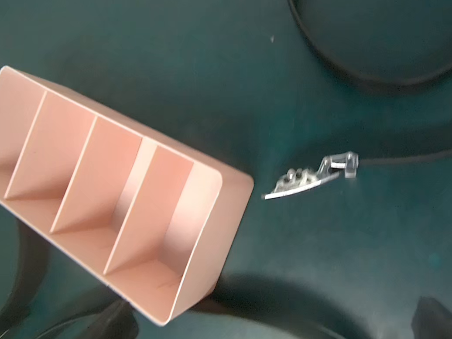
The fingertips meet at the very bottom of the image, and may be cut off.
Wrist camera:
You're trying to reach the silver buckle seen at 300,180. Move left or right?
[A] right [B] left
[A] right
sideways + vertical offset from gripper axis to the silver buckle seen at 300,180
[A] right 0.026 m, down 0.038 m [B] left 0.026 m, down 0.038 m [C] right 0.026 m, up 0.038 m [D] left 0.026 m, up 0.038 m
[A] right 0.026 m, down 0.038 m
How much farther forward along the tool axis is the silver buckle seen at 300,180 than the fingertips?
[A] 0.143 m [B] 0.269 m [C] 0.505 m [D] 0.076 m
[A] 0.143 m
